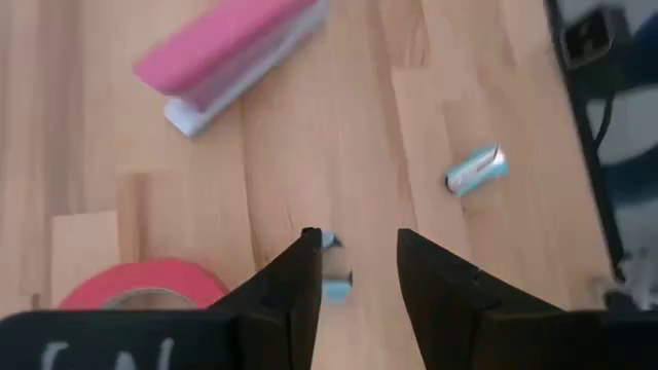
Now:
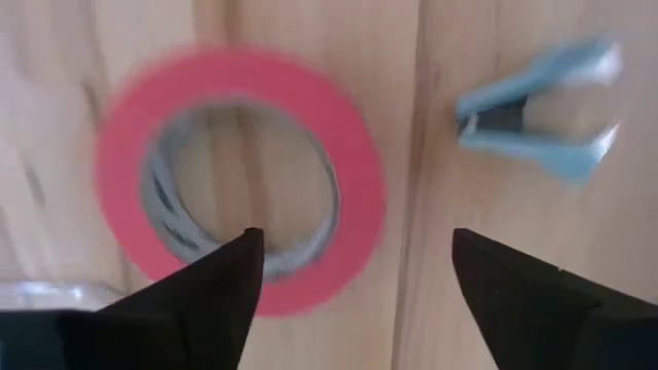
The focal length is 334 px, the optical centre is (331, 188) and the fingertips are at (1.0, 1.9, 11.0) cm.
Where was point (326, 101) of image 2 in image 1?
[200, 280]
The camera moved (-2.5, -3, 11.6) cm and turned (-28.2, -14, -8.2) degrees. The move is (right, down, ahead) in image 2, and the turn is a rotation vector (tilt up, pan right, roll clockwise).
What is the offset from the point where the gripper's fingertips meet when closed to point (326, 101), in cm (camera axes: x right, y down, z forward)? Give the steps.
Match in image 1: (200, 280)
Lens distortion: small, but the shift is too small to rely on once the turn is undone
Estimated depth ≈ 12.4 cm
Right of the camera = (x - centre x) · depth / focal length = (326 - 331) · 12.4 / 334 = -0.2 cm
Down from the camera = (y - centre y) · depth / focal length = (101 - 188) · 12.4 / 334 = -3.2 cm
From the fingertips = (right, down, depth) - fingertips = (-0.2, -3.2, 12.4) - (1.0, 1.9, 11.0) = (-1.2, -5.1, 1.4) cm
If I closed now, would that point be between the fingertips? no
